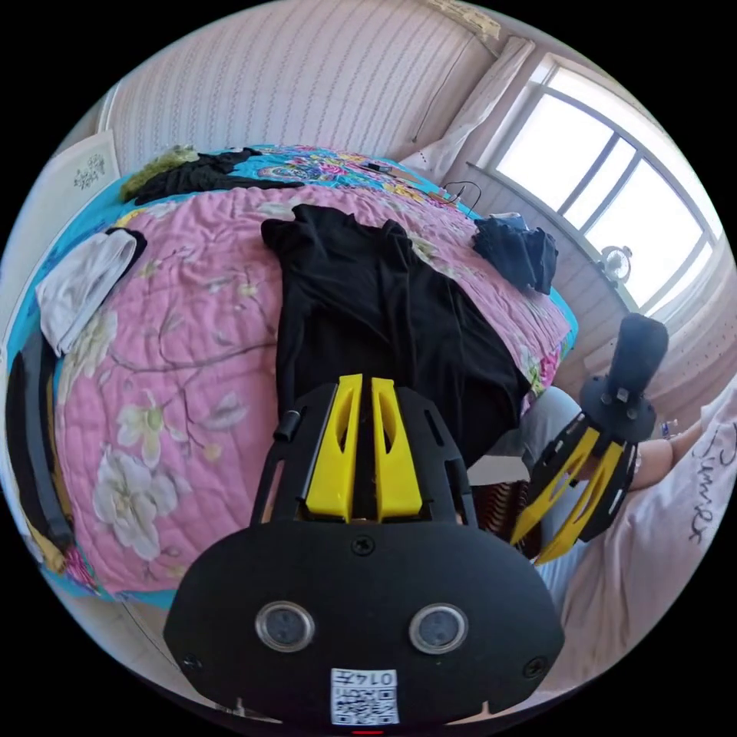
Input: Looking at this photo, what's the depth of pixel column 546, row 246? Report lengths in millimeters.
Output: 707 millimetres
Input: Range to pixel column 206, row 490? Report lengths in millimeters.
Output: 202 millimetres
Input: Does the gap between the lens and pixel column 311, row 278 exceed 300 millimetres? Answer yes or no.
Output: yes
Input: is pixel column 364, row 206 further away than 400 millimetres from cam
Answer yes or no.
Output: yes
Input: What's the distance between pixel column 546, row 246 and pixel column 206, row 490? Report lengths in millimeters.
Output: 1384 millimetres
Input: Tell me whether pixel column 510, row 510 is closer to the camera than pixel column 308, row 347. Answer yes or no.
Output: no
